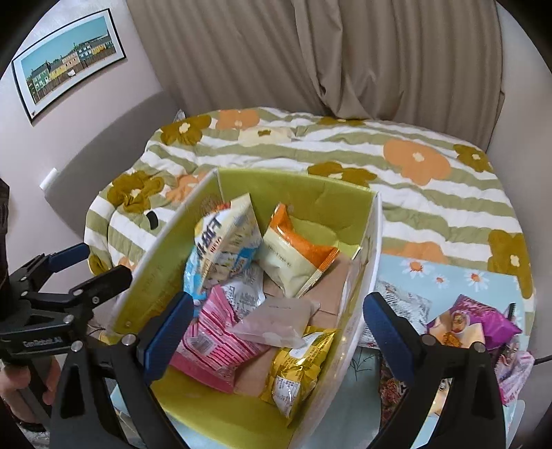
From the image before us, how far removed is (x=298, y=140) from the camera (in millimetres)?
862

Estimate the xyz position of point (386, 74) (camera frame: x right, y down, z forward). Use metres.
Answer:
(0.566, -0.819, 0.735)

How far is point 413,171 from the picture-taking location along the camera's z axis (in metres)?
0.625

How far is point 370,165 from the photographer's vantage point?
0.683 meters

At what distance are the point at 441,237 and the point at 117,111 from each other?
64.38 inches

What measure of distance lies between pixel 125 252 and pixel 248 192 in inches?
26.66

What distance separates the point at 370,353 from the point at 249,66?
1312mm

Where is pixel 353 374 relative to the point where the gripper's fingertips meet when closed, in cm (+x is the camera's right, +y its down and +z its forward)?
(9.6, 13.8, 8.3)

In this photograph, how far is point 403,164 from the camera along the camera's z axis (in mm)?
649

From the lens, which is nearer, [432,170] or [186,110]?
[432,170]

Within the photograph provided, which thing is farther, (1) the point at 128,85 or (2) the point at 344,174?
(1) the point at 128,85

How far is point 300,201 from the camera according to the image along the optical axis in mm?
291

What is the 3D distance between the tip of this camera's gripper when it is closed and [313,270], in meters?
0.153

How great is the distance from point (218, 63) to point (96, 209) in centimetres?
101.9

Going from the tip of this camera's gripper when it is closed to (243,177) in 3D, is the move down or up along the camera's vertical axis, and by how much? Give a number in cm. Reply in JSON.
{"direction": "up", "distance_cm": 12.1}

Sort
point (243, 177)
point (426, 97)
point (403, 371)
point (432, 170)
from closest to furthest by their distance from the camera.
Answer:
point (403, 371) → point (243, 177) → point (432, 170) → point (426, 97)

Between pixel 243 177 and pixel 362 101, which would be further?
pixel 362 101

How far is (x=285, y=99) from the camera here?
104.5 centimetres

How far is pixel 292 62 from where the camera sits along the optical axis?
839mm

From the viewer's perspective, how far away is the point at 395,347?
0.070 m

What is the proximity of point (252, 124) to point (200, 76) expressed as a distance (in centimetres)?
52.8

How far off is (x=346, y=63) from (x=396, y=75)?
287 mm

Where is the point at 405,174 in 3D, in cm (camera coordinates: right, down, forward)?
(46.3, -21.7, 63.3)

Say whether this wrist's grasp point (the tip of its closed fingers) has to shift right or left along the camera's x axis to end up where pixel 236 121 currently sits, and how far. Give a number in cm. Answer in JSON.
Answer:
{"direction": "left", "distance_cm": 21.3}

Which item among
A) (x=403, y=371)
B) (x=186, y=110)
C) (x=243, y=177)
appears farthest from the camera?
(x=186, y=110)

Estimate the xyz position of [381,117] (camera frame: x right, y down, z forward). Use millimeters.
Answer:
(577, -642, 929)

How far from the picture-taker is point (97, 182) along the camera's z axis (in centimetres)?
80.4
